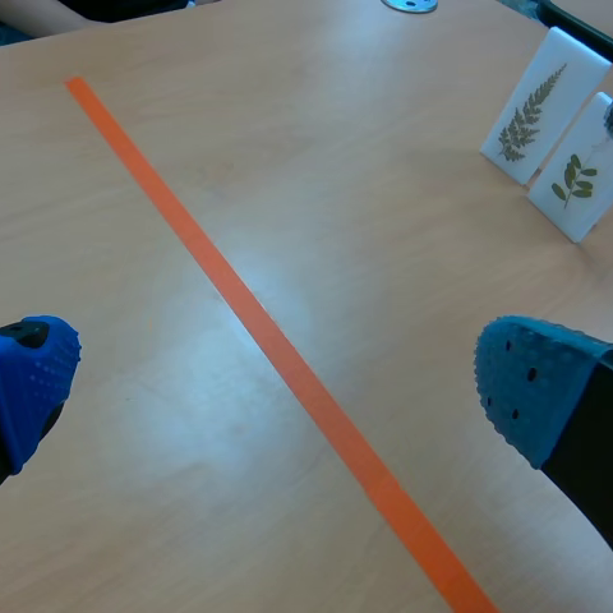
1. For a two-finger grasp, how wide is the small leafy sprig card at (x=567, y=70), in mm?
51 millimetres
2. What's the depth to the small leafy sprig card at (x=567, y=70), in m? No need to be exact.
0.37 metres
